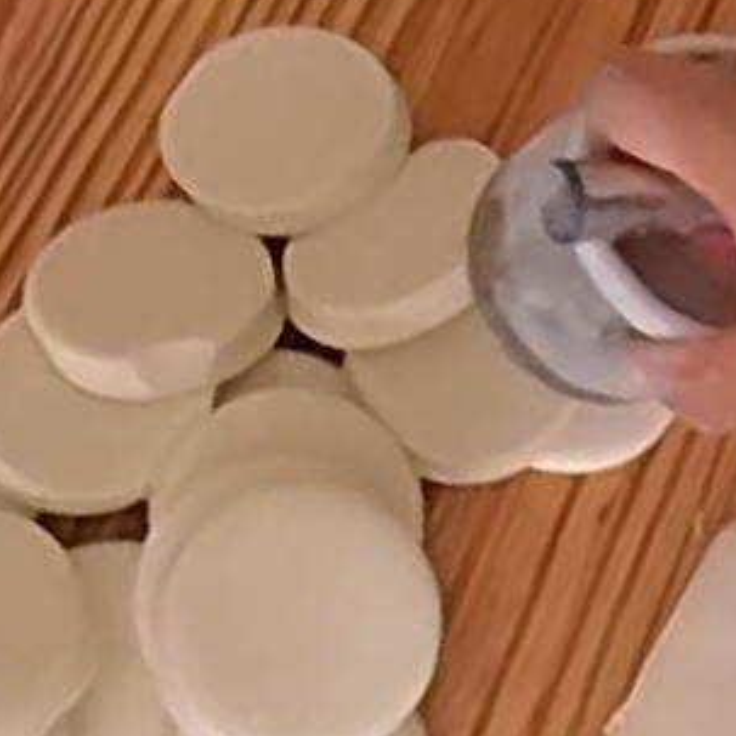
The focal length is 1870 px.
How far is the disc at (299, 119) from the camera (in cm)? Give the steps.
Edges: (157, 130), (410, 130)
True span ≈ 8.2 cm
Span in the image = 410 − 157 = 253 px
Depth = focal length × true span ÷ span in the image = 1870 × 8.2 ÷ 253 = 60.6 cm
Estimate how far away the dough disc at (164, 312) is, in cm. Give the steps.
Edges: (22, 297), (275, 297)
True span ≈ 7.8 cm
Span in the image = 275 − 22 = 253 px
Depth = focal length × true span ÷ span in the image = 1870 × 7.8 ÷ 253 = 57.7 cm
